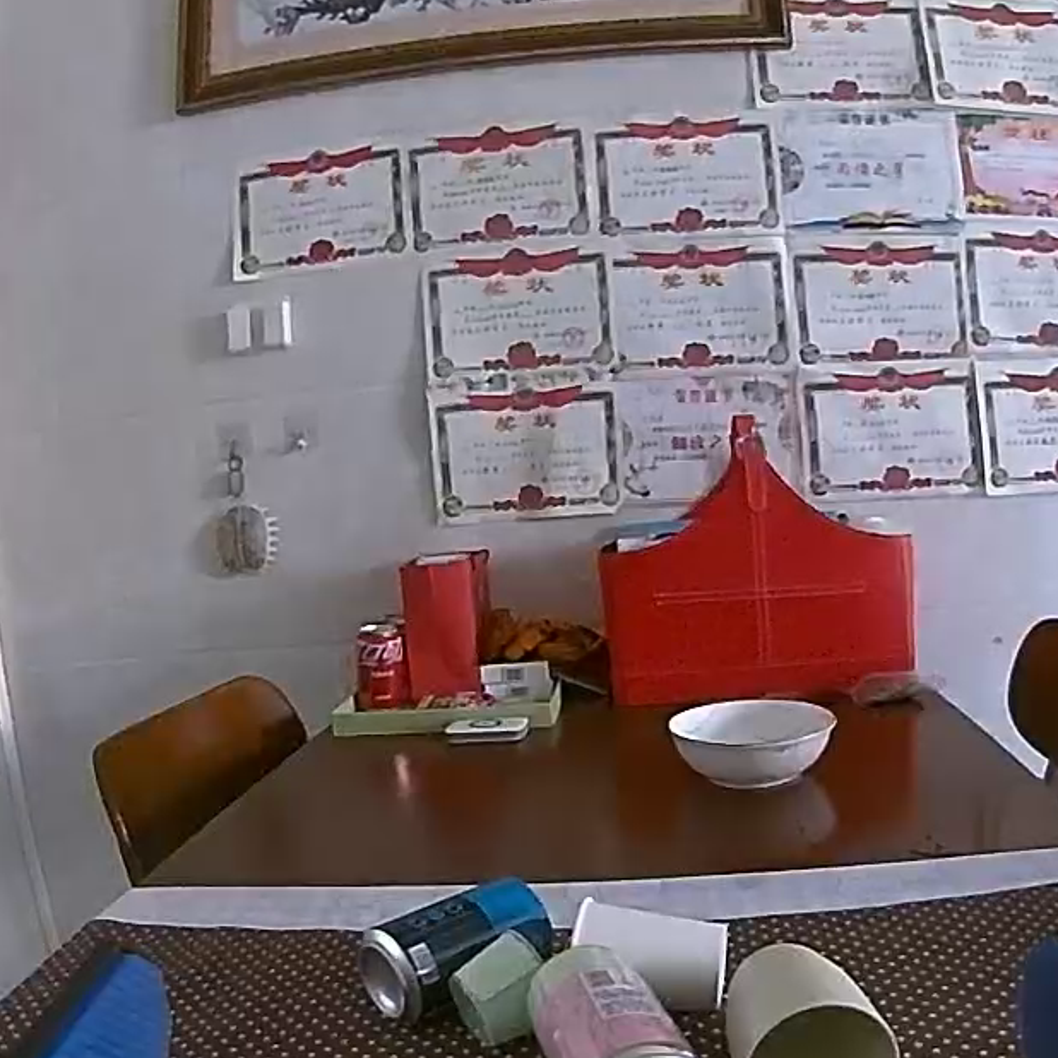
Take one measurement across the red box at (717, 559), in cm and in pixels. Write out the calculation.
Actual size: about 41.6 cm
Endpoints: (600, 569), (910, 544)
Size in the image = sqrt((910 - 600)^2 + (569 - 544)^2) = 311 px
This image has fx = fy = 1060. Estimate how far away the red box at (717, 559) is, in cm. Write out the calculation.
Depth = focal length * actual size / size in the image = 1060 * 41.6 / 311 = 141.8 cm
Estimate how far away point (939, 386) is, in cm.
151.5
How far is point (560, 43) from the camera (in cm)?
143.6
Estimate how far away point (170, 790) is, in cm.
113.9
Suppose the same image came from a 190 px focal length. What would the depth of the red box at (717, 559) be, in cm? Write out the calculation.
Depth = focal length * actual size / size in the image = 190 * 41.6 / 311 = 25.4 cm
